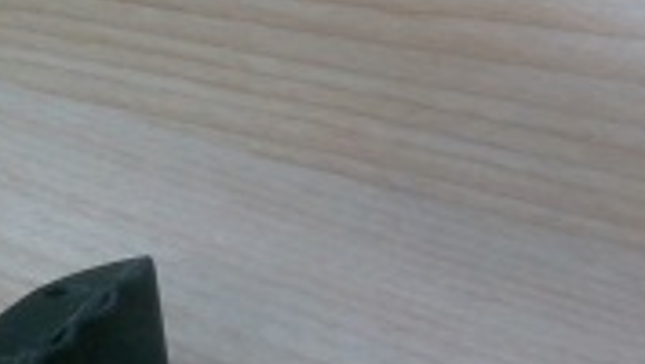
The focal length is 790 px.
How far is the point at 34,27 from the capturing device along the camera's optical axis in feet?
0.458

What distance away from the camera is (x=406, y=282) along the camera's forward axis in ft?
0.350

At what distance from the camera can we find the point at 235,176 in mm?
119

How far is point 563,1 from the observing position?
0.425ft

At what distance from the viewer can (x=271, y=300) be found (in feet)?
0.355

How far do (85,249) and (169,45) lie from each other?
37 millimetres

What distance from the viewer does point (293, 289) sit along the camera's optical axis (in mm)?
109

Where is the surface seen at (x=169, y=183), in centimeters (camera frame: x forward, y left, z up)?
(12.0, 2.1, -0.1)

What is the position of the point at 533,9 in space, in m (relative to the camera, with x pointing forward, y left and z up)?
(0.129, -0.035, 0.029)

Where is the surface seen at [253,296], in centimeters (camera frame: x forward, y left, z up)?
(10.9, 0.9, -1.5)

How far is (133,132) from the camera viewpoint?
4.96 inches

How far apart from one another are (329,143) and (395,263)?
0.073 feet

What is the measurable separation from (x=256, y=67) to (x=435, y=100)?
2.9 centimetres

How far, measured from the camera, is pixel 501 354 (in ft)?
0.326

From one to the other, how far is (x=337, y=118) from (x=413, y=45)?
0.018m

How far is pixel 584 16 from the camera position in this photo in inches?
5.01
